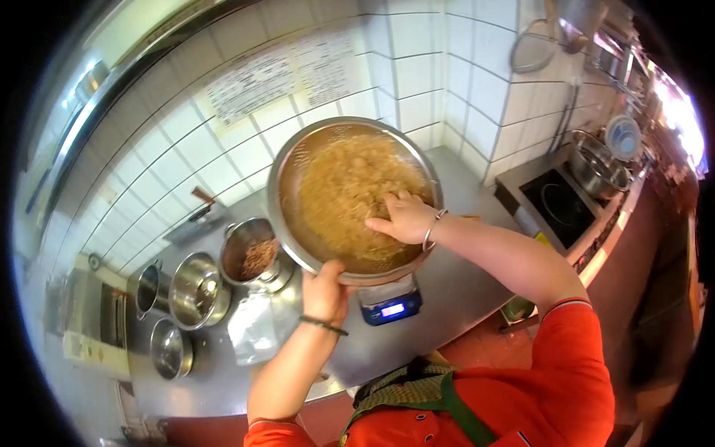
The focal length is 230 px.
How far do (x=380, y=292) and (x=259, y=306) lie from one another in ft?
1.153

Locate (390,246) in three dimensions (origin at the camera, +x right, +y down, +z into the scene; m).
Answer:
(0.055, 0.038, 0.380)

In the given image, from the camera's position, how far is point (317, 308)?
0.265 m

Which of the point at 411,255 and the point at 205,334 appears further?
the point at 205,334

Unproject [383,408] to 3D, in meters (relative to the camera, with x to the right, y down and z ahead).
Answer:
(0.031, 0.233, 0.220)

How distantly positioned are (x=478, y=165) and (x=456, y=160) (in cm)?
10.7

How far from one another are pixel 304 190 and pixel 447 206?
608 mm

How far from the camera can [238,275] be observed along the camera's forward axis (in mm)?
658

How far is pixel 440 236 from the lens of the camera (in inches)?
11.20

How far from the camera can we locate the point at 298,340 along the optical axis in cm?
25.3

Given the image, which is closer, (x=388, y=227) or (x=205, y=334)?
(x=388, y=227)

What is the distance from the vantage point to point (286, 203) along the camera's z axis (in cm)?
36.1

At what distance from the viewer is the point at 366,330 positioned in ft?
1.763

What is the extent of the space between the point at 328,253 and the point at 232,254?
43.2cm

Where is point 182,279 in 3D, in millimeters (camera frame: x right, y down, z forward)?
(-668, 206, 667)

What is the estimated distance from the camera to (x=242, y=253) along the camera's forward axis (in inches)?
27.01

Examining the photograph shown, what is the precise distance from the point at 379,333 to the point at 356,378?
14.3cm

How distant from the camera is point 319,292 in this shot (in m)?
0.276

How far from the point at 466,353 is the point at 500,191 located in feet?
3.326

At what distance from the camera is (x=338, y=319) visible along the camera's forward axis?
10.84 inches
